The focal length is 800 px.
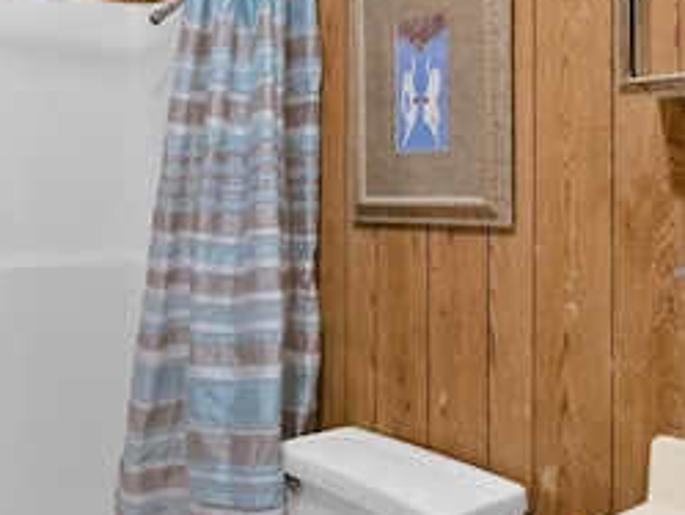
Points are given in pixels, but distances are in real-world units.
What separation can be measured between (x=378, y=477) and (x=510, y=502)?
23 cm

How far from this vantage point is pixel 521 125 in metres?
1.43

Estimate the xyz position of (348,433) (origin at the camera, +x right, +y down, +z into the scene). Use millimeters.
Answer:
(6, 366, 1735)

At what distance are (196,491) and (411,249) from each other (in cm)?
69

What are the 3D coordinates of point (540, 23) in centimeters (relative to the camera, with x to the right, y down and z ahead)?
(34, -41, 138)

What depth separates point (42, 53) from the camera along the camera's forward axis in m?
2.17

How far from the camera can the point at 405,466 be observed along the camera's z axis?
1.53m

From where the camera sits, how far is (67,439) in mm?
2230

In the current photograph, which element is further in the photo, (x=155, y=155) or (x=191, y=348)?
(x=155, y=155)

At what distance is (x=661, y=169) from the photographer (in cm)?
125

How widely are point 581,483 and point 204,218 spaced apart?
896 mm

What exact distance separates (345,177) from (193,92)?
0.39m

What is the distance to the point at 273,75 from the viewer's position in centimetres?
173

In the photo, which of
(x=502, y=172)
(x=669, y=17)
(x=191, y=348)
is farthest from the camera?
(x=191, y=348)

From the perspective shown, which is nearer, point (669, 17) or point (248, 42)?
point (669, 17)

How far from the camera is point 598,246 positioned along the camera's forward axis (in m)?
1.34

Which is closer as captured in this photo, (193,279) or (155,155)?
(193,279)

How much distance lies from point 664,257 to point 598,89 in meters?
0.28

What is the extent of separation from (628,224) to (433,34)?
54cm

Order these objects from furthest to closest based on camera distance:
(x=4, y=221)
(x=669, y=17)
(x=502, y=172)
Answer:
(x=4, y=221)
(x=502, y=172)
(x=669, y=17)

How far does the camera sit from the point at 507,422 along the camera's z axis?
1486 mm

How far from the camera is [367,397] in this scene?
177cm

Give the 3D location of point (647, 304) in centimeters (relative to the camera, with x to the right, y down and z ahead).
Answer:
(46, 7, 128)
